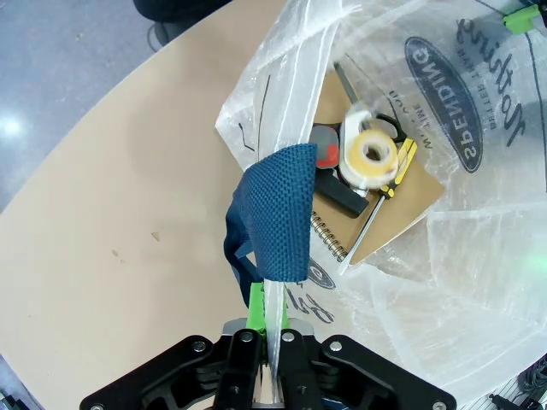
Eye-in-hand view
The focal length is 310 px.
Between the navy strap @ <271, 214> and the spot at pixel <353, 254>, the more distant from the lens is the spot at pixel <353, 254>.
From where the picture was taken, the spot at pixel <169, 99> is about 0.346 m away.
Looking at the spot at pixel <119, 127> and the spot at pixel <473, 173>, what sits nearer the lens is the spot at pixel <473, 173>.
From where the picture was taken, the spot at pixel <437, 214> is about 0.306 m away.
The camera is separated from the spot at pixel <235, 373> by 0.080 m.
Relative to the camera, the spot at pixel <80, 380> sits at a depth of 0.338 m.
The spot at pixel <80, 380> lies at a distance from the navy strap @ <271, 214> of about 0.442 m.
